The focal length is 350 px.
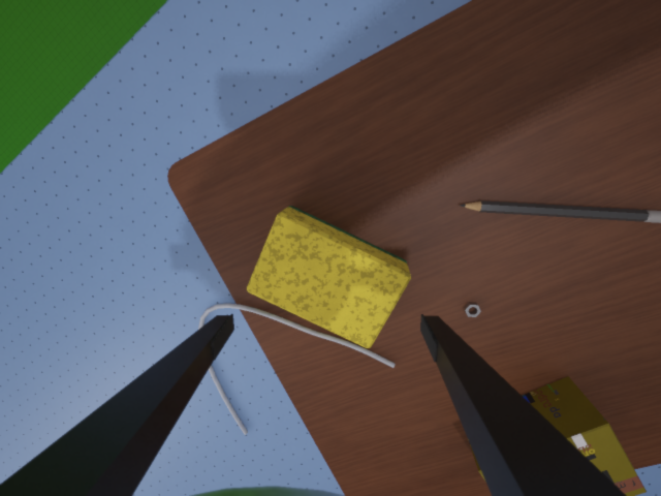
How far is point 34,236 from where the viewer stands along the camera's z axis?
0.923ft

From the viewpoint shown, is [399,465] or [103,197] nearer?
[103,197]

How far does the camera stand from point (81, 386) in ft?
1.051

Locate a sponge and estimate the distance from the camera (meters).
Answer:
(328, 276), 0.227 meters

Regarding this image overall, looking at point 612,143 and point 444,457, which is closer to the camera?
point 612,143

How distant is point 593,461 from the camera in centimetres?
22.4

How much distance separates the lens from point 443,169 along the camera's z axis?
23.0cm

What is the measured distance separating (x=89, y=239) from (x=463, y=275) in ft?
0.955

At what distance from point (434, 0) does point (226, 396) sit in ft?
1.089

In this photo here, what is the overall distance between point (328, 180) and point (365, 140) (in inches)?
1.43

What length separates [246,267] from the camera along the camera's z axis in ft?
0.875

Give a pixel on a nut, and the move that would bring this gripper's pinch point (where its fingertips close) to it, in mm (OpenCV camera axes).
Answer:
[474,312], offset (108, 8, 71)

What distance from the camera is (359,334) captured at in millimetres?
236

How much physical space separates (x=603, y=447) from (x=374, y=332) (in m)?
0.161

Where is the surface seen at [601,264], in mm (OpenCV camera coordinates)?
(185, 11, 236)

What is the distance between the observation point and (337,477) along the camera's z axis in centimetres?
31.4

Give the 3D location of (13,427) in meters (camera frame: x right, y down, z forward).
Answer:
(-0.316, 0.179, 0.345)

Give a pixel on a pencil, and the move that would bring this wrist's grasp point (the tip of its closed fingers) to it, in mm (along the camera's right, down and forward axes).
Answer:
(566,211), offset (154, -62, 40)

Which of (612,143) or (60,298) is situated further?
(60,298)

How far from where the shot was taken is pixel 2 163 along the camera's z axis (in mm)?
938
